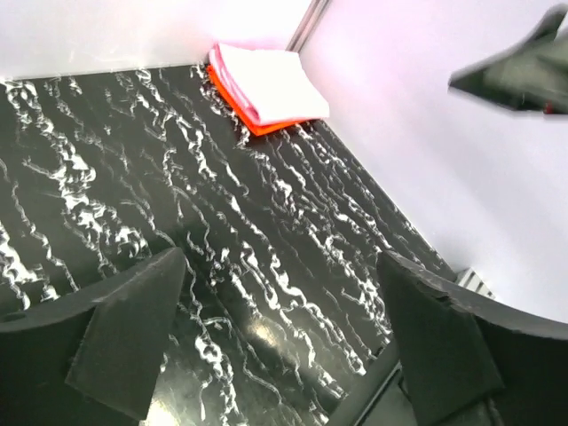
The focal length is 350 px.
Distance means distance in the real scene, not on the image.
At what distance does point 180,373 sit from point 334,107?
2.425 feet

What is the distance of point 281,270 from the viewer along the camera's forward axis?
589 mm

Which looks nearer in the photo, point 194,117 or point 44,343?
point 44,343

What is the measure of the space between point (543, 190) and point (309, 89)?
55.3 cm

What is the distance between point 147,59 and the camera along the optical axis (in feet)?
2.220

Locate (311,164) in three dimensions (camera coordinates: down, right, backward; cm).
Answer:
(-11.5, 5.7, -77.2)

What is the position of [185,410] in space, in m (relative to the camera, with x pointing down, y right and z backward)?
(0.236, -0.122, -0.417)

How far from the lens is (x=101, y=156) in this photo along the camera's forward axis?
0.544m

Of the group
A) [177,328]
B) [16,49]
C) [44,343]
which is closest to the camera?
[44,343]

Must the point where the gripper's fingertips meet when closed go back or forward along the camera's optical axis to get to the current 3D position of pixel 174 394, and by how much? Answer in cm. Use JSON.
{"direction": "forward", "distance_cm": 27.2}

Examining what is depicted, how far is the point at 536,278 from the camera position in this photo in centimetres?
75.4

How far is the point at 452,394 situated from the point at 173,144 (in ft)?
2.022

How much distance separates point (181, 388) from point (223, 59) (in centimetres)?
62.9

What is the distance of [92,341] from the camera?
8.2 centimetres

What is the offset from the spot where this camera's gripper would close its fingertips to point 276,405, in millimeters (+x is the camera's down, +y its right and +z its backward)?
(239, -10, -321)

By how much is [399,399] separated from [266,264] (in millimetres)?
311

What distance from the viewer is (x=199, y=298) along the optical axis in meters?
0.498

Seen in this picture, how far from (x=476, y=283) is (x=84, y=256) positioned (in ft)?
2.688

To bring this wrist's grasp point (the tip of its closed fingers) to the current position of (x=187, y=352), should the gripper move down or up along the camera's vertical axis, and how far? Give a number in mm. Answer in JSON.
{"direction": "down", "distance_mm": 160}

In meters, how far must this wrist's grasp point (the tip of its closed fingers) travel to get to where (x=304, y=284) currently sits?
0.457

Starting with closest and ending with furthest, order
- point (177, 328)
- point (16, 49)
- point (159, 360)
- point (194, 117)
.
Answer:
point (159, 360)
point (177, 328)
point (16, 49)
point (194, 117)

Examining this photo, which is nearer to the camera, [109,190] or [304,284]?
[109,190]

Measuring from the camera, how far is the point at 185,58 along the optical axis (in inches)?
29.03

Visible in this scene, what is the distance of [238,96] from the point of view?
72.5 cm

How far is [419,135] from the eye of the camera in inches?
31.54

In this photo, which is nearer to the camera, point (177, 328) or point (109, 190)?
point (177, 328)

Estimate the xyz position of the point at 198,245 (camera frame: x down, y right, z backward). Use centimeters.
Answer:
(4.5, -13.6, -54.1)
